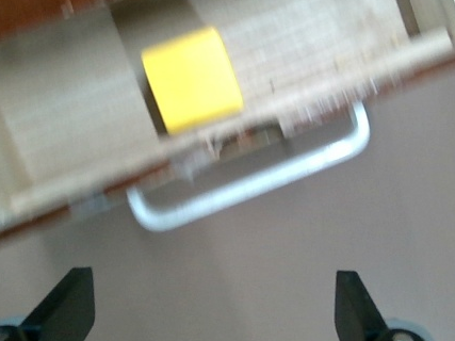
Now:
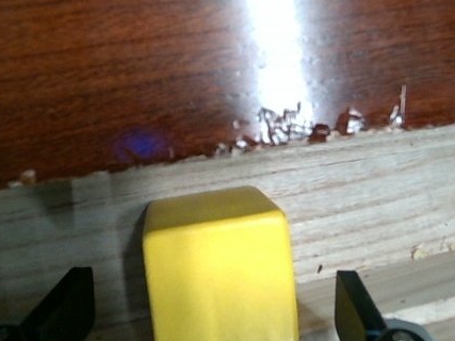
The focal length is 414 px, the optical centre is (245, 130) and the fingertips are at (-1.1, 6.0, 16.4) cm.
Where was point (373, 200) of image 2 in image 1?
[299, 37]
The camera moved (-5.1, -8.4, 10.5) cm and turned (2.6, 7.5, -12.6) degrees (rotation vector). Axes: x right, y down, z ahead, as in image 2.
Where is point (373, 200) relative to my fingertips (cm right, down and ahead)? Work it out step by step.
In image 1: (299, 37)
Lens distortion: small
Corrected for the turn = (299, 37) rotated by (-2.6, -7.5, 12.6) degrees = (261, 65)
Disparity in y = 65 - 200 = -135 px
Pixels from centre = 65 - 130 = -65 px
Depth = (focal length * move down - pixels from centre * move ahead) / disparity = (414 * (-8.4) - (-65) * 10.5) / (-135) = (-3477.6 - (-682.5)) / (-135) = -2795.1 / (-135) = 20.7 cm
Right of the camera = (x - centre x) * depth / focal length = (373 - 245) * 20.7 / 414 = 6.4 cm
Down from the camera = (y - centre y) * depth / focal length = (200 - 130) * 20.7 / 414 = 3.5 cm
Offset = (right, down, depth) - fingertips = (6.4, 3.5, 20.7) - (-1.1, 6.0, 16.4) = (7.5, -2.5, 4.3) cm
Would closing now pinch that exact spot? no
